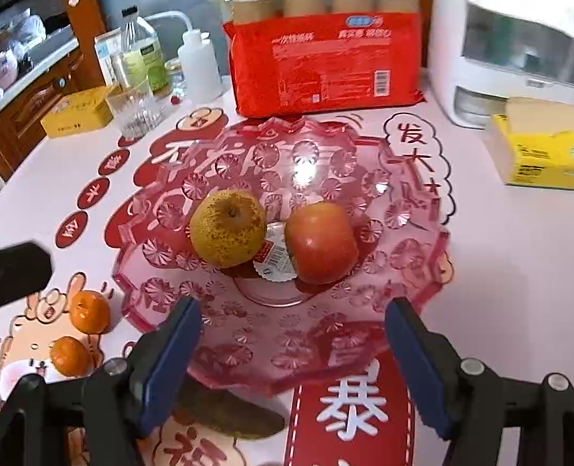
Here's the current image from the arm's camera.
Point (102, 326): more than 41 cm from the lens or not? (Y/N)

N.

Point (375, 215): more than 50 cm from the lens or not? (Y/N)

N.

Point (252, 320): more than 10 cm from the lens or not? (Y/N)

Y.

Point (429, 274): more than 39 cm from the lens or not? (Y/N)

N.

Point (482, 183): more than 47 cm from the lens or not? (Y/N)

N.

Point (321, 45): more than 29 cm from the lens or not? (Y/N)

Y.

